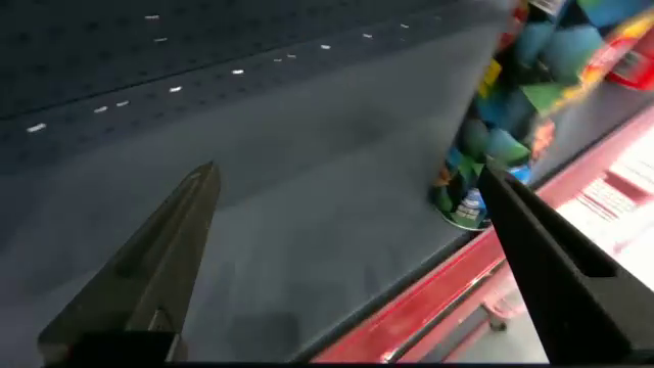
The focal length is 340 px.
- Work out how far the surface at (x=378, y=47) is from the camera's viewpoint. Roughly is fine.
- 52 centimeters
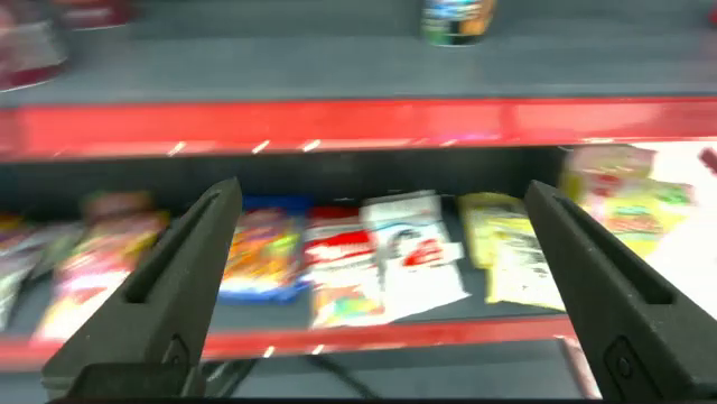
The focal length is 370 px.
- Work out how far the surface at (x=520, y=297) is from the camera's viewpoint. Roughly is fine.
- 64 centimeters
